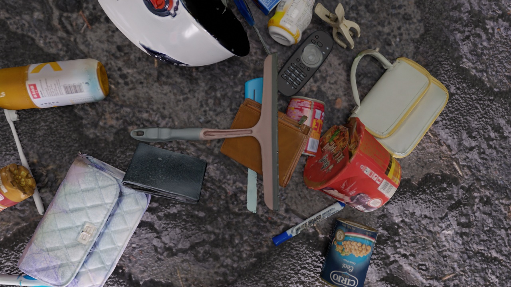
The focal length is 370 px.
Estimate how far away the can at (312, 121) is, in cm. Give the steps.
Opposite edges: (305, 97), (305, 155)
True span across the view: about 9.9 cm
Span in the image = 155 - 97 = 58 px
Depth = focal length * true span / span in the image = 370 * 9.9 / 58 = 63.2 cm
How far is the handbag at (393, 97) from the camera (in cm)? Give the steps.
Opposite edges: (352, 63), (428, 129)
True span across the view: about 18.0 cm
Span in the image = sqrt((428 - 352)^2 + (129 - 63)^2) = 101 px
Depth = focal length * true span / span in the image = 370 * 18.0 / 101 = 65.9 cm
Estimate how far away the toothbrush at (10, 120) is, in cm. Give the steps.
Opposite edges: (10, 109), (40, 214)
True span across the view: about 17.5 cm
Span in the image = sqrt((40 - 10)^2 + (214 - 109)^2) = 109 px
Depth = focal length * true span / span in the image = 370 * 17.5 / 109 = 59.4 cm
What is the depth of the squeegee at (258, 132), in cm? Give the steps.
Opposite edges: (273, 53), (273, 209)
True span across the view: about 25.5 cm
Span in the image = 209 - 53 = 156 px
Depth = focal length * true span / span in the image = 370 * 25.5 / 156 = 60.5 cm
